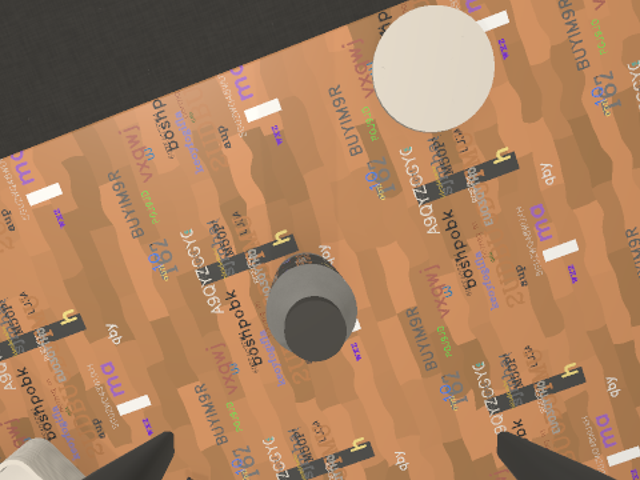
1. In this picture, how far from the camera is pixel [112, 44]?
Around 50.3 in.
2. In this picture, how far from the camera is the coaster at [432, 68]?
Around 14.9 in.
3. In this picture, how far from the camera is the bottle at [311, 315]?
Around 9.0 in.
